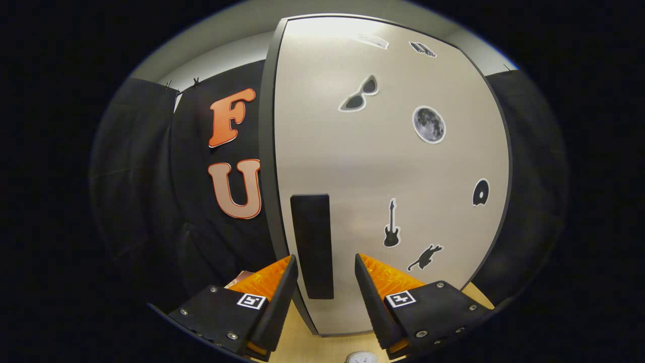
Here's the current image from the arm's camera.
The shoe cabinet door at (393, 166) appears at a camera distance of 0.158 metres.
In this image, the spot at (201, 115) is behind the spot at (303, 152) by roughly 0.489 metres.
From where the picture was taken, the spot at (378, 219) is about 0.169 metres away.
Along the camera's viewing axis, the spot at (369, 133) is 0.153 metres out.
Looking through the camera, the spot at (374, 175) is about 0.161 metres away.
